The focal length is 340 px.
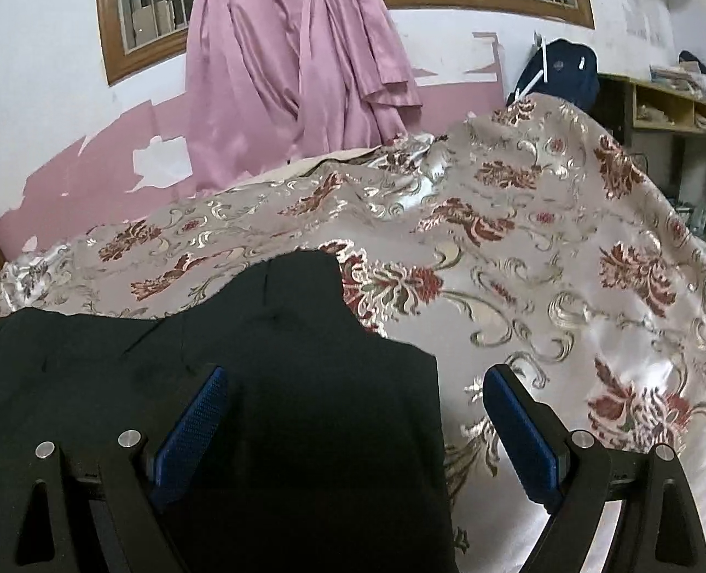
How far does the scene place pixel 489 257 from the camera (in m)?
0.382

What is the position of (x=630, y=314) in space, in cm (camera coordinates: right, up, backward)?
(31.7, -3.5, -28.7)

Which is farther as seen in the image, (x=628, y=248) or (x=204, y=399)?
(x=628, y=248)

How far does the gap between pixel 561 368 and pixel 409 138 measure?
788 millimetres

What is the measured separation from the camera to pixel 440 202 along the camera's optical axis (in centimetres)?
56.3

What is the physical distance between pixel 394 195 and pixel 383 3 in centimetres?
63.6

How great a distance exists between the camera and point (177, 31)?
0.680 m

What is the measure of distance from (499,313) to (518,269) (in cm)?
15.2

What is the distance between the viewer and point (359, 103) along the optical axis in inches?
32.38

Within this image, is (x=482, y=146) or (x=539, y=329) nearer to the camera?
(x=539, y=329)

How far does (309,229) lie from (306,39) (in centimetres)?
70.3

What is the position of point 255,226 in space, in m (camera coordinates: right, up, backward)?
(-0.176, 0.108, -0.587)

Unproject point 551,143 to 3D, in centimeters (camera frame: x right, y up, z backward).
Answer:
(47.6, 33.8, -64.9)

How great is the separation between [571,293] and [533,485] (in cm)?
32.4

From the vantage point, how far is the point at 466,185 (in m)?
0.626

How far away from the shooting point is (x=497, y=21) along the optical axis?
77.7cm

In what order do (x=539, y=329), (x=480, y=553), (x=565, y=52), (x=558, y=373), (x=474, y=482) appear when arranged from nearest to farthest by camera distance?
(x=480, y=553), (x=474, y=482), (x=558, y=373), (x=539, y=329), (x=565, y=52)

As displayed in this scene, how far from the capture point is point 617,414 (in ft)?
0.522

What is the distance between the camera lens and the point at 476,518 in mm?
119

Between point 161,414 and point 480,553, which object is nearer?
point 161,414

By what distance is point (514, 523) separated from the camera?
112 millimetres

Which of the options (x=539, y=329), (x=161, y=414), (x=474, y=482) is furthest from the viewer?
(x=539, y=329)

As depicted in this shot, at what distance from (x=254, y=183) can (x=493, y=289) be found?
0.744 metres
